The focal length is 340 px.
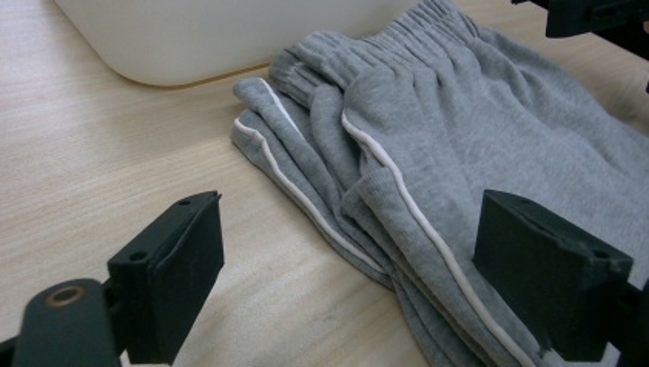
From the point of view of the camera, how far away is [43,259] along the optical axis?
0.111m

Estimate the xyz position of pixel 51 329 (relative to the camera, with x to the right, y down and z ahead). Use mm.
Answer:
(-42, 22, 51)

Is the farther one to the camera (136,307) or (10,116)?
(10,116)

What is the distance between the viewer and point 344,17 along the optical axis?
220 millimetres

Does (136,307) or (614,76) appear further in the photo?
(614,76)

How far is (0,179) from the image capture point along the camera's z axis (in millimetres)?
126

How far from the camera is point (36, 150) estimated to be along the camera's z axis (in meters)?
0.137

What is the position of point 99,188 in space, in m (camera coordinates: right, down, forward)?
(-0.090, 0.002, 0.133)

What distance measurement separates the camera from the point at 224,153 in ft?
0.520

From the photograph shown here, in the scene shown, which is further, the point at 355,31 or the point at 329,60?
the point at 355,31

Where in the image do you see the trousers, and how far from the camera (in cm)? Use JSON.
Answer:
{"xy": [458, 130], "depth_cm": 16.9}

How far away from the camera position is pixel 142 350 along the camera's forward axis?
6.5 cm

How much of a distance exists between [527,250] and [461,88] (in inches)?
5.40

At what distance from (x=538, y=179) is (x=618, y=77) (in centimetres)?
27.6

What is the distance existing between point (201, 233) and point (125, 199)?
2.76 inches

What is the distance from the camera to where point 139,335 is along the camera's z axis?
0.064 meters

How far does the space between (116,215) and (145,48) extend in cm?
7.9

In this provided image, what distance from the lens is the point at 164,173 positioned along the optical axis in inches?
5.66
